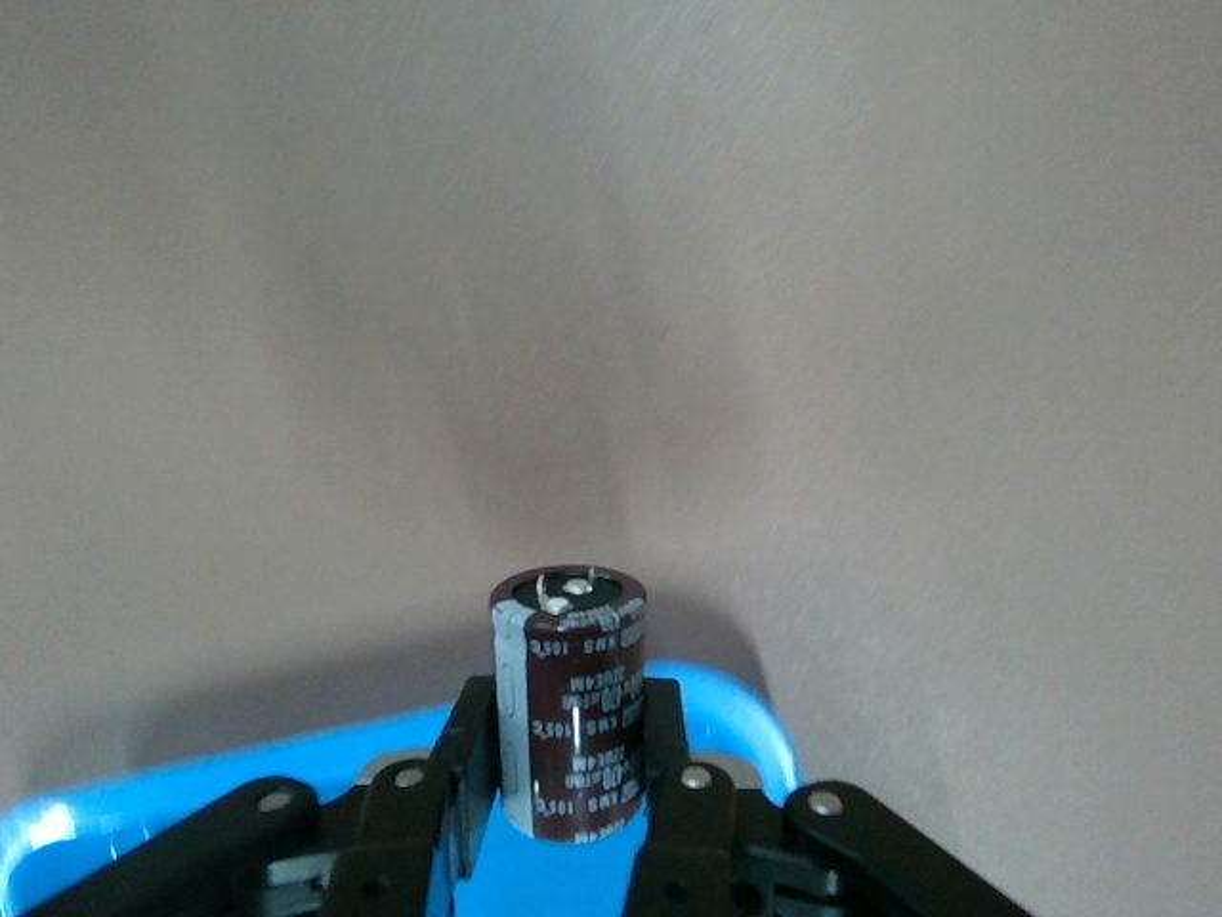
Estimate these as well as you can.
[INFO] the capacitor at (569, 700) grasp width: 2.8 cm
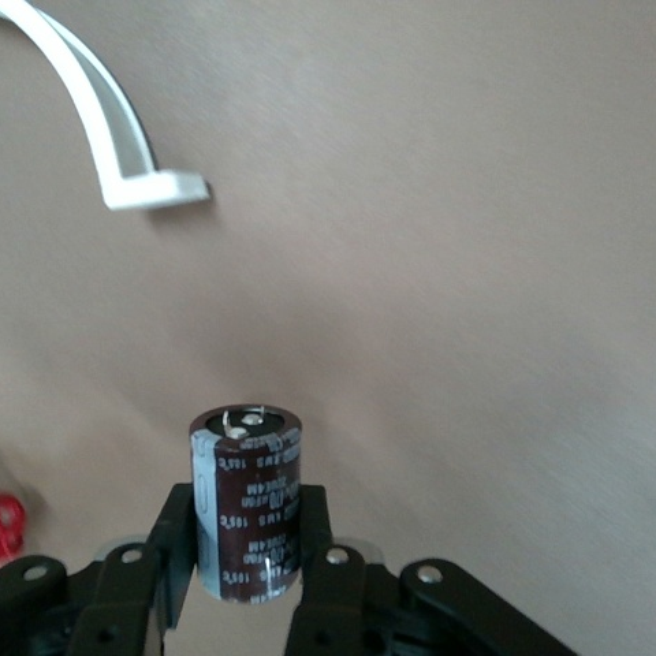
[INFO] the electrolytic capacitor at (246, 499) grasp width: 2.7 cm
